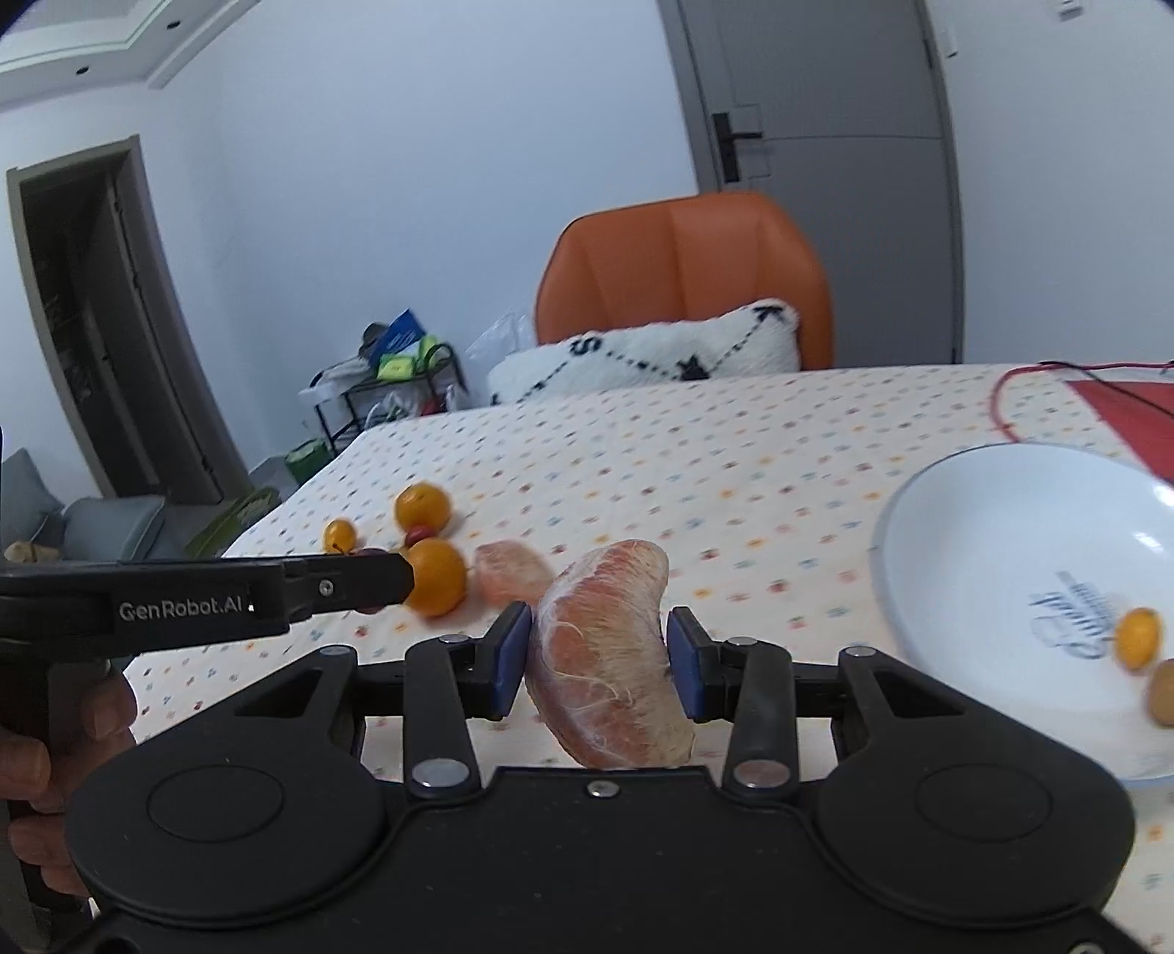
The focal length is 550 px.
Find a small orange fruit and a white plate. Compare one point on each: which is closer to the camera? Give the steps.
Small orange fruit: pixel (438, 568), depth ≈ 27.0 cm
White plate: pixel (1012, 555), depth ≈ 21.5 cm
Comparison: 21.5 < 27.0
Closer to the camera: white plate
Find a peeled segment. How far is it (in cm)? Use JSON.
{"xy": [596, 664], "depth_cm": 11.5}
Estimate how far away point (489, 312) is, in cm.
195.3
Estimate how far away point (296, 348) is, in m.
2.20
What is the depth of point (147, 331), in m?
2.00
